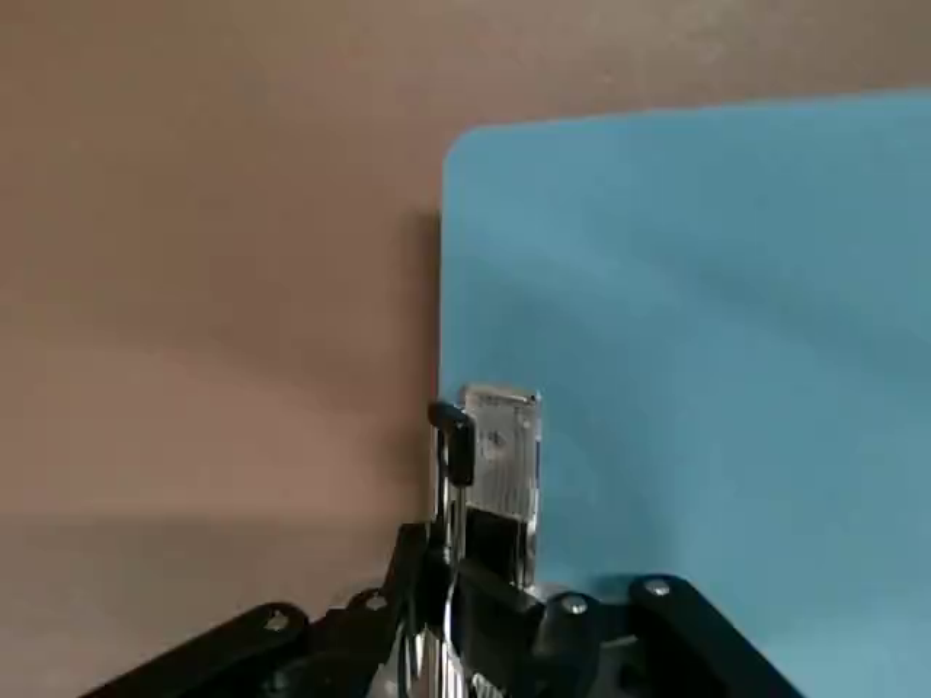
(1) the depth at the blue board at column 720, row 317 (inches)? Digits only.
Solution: 4.8
